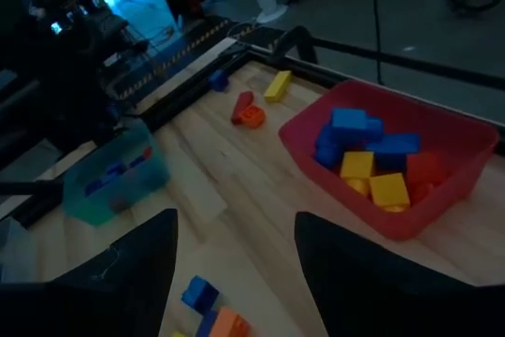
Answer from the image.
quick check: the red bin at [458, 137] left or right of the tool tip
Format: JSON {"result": "right"}
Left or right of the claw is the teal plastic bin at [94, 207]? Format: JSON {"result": "left"}
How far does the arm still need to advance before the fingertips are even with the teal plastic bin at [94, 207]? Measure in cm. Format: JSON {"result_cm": 35.7}
